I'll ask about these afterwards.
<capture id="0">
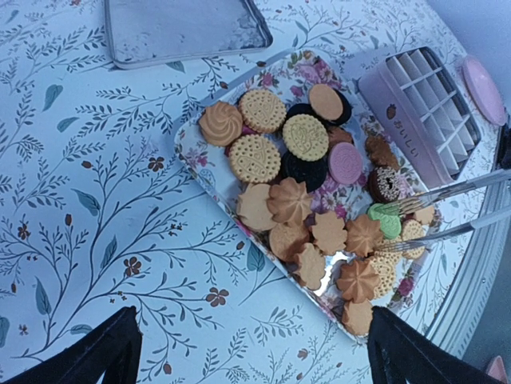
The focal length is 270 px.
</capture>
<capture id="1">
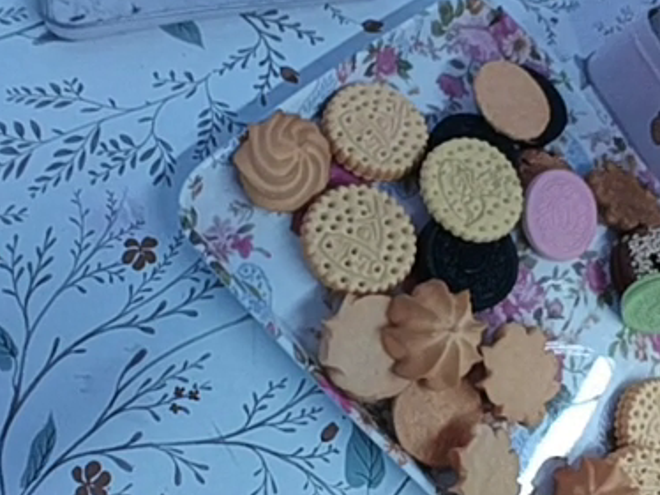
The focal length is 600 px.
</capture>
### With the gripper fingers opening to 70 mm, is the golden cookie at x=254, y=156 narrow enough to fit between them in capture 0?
Yes

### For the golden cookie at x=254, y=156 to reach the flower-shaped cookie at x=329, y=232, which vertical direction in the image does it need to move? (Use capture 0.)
Down

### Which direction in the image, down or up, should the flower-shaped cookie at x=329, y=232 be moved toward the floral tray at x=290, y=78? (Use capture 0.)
Up

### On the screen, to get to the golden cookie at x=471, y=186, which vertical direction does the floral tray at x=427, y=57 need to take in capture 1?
Down

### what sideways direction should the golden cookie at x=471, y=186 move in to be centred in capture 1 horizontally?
Left

